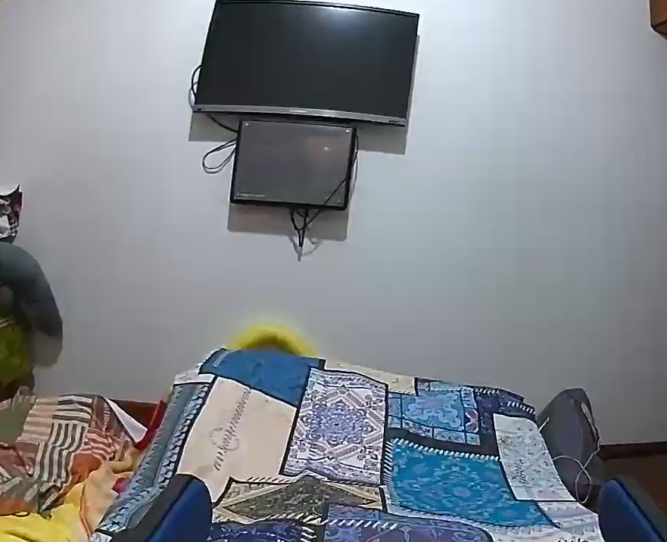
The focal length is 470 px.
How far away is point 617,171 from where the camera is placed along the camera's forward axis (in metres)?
1.62

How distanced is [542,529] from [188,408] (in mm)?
607

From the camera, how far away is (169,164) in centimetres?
159.6

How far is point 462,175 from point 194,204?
960 mm

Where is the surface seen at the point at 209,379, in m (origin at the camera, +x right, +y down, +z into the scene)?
(-0.240, 0.198, 0.846)

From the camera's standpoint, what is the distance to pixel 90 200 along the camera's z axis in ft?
5.24

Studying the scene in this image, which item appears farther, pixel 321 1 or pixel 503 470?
pixel 321 1

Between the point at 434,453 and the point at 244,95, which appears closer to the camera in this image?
the point at 434,453

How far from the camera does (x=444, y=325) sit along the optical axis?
167.6 cm

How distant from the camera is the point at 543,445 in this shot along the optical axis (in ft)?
2.75

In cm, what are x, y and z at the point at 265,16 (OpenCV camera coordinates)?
(-27.1, -91.7, 148.2)

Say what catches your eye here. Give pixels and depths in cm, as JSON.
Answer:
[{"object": "smaller screen", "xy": [294, 163], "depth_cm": 153.1}, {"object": "dark television", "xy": [307, 63], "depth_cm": 150.1}, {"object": "patchwork bedspread", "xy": [456, 487], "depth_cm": 70.2}]

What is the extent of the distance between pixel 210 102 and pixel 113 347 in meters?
0.96

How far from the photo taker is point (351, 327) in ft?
5.48

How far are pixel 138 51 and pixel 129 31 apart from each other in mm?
110

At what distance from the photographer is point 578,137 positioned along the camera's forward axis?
63.24 inches

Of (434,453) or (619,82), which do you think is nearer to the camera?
(434,453)

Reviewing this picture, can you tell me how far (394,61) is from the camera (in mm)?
1506
